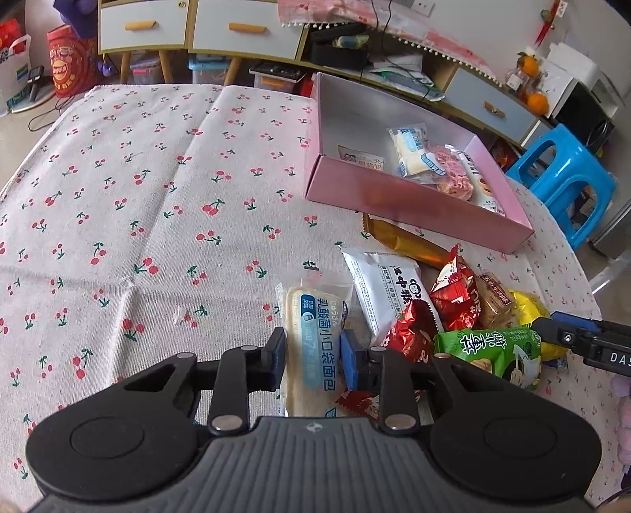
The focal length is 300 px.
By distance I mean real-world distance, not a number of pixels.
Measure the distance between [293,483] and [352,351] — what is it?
0.235 feet

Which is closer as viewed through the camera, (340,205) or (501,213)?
(340,205)

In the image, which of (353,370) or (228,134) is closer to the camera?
(353,370)

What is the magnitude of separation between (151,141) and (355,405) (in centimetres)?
27.1

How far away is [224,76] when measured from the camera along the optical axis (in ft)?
2.829

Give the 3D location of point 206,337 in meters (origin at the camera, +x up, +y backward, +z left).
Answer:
(-0.039, -0.153, 0.059)

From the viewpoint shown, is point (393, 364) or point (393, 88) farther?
point (393, 88)

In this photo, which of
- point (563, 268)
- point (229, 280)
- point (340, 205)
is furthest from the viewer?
point (563, 268)

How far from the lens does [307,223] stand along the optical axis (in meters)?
0.218

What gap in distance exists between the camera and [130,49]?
66.4 cm

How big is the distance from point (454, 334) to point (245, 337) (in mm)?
119

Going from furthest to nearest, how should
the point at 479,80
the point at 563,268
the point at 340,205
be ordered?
the point at 479,80 > the point at 563,268 > the point at 340,205

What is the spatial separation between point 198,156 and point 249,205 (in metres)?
0.075

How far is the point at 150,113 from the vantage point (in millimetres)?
254

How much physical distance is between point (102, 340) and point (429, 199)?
25.4cm

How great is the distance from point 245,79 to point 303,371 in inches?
43.31

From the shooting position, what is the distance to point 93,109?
0.237 meters

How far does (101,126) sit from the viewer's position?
0.736 ft

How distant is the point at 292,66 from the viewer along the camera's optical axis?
84.9cm

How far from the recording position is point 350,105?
13.13 inches

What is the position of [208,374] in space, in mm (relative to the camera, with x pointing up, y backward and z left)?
(-35, -89, 35)

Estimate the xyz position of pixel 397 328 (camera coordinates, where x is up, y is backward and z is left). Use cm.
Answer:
(-3.2, -15.3, -4.6)

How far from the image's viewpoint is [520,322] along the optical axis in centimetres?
20.8
